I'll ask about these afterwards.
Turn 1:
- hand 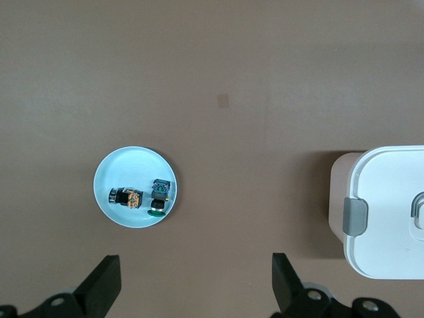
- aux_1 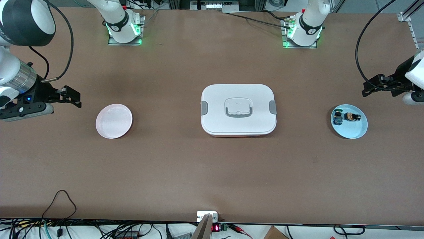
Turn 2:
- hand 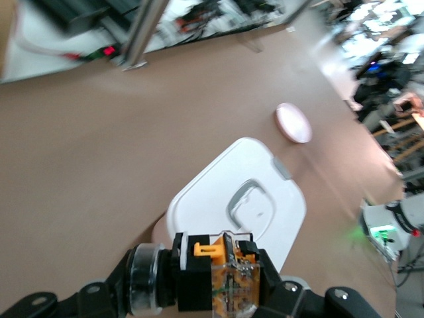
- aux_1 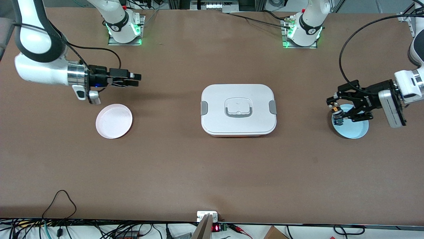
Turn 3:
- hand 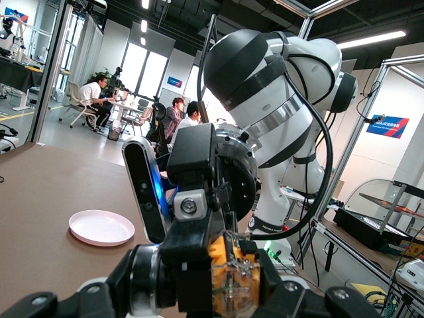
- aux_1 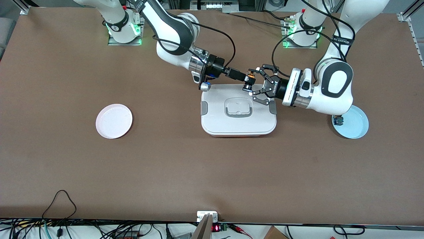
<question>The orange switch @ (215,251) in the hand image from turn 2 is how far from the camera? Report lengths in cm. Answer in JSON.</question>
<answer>{"answer_cm": 12.7}</answer>
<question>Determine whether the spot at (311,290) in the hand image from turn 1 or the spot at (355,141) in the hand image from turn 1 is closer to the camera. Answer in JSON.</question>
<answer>{"answer": "spot at (311,290) in the hand image from turn 1"}</answer>
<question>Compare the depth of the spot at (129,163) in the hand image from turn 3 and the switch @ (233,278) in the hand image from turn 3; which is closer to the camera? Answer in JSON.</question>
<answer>{"answer": "switch @ (233,278) in the hand image from turn 3"}</answer>
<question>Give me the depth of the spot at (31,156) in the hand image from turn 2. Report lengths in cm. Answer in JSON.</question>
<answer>{"answer_cm": 47.5}</answer>
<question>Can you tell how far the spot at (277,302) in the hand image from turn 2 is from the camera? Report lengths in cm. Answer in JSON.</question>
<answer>{"answer_cm": 10.1}</answer>
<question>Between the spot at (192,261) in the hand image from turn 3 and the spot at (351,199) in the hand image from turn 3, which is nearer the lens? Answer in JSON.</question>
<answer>{"answer": "spot at (192,261) in the hand image from turn 3"}</answer>
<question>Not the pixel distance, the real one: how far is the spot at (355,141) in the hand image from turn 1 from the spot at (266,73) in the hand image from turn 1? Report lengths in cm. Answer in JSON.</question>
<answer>{"answer_cm": 25.4}</answer>
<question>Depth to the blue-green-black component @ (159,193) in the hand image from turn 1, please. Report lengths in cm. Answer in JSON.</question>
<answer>{"answer_cm": 56.0}</answer>
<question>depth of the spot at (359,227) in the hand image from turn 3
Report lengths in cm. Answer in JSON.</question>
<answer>{"answer_cm": 173.2}</answer>
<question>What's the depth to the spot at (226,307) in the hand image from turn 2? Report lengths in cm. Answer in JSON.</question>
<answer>{"answer_cm": 9.0}</answer>
